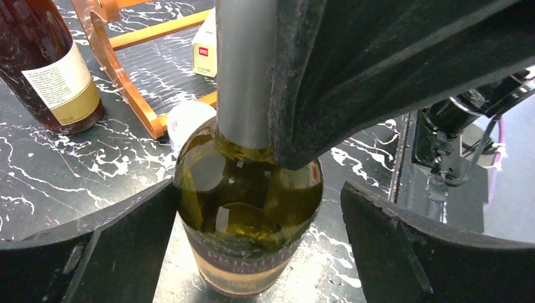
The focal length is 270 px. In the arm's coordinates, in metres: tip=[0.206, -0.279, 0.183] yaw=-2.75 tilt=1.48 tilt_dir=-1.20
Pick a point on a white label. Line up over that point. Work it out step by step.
White label: at (58, 80)
Spot straight below the gripper: (233, 259)
Error right in the image ≈ -0.191 m
Error up in the image ≈ 0.144 m
Image right, in the arm's axes = (cos(yaw), sin(yaw)) = (cos(-2.75), sin(-2.75)) = (-0.924, -0.382)
Image up, in the arm's axes = (-sin(yaw), cos(yaw)) = (0.382, -0.924)
Move = error right × image right + error up × image up = -0.191 × (-0.924, -0.382) + 0.144 × (0.382, -0.924) = (0.231, -0.060) m
New position = tip + move = (0.206, -0.279) + (0.231, -0.060) = (0.437, -0.339) m
Length of the move = √(0.231² + (-0.060)²) = 0.239 m
Lined up already (within 0.02 m)? 0.239 ≥ 0.02, so no
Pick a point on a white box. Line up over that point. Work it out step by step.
White box: at (205, 39)
Spot straight below the gripper: (233, 259)
Error right in the image ≈ -0.059 m
Error up in the image ≈ 0.256 m
Image right, in the arm's axes = (cos(yaw), sin(yaw)) = (cos(-2.75), sin(-2.75)) = (-0.924, -0.382)
Image up, in the arm's axes = (-sin(yaw), cos(yaw)) = (0.382, -0.924)
Move = error right × image right + error up × image up = -0.059 × (-0.924, -0.382) + 0.256 × (0.382, -0.924) = (0.152, -0.214) m
New position = tip + move = (0.206, -0.279) + (0.152, -0.214) = (0.358, -0.493) m
Length of the move = √(0.152² + (-0.214)²) = 0.262 m
Lined up already (within 0.02 m)? 0.262 ≥ 0.02, so no
